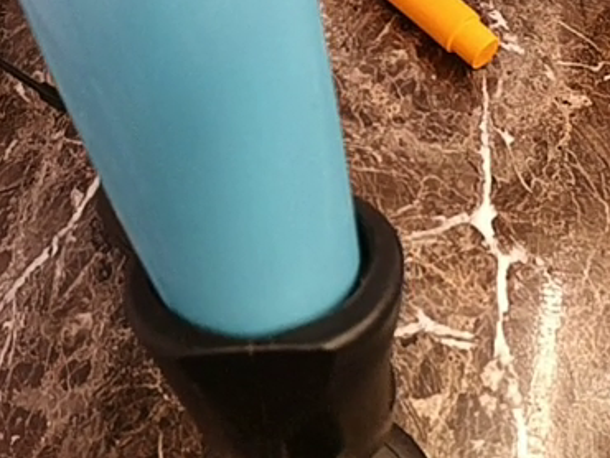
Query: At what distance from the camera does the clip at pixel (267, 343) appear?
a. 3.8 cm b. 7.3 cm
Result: b.
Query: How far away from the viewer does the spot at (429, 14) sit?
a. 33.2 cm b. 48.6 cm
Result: a.
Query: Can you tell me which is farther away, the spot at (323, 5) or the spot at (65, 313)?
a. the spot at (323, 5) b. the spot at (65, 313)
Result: a.
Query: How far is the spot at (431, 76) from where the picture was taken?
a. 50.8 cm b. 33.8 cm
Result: b.
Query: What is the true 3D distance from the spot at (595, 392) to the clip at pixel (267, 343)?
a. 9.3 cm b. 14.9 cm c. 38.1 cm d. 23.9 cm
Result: d.
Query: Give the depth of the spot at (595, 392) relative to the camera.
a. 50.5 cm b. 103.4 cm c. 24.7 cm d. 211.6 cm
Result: c.
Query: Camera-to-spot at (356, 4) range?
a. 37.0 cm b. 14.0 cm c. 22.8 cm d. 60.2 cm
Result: a.
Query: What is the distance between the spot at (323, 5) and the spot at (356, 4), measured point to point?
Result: 2.3 cm
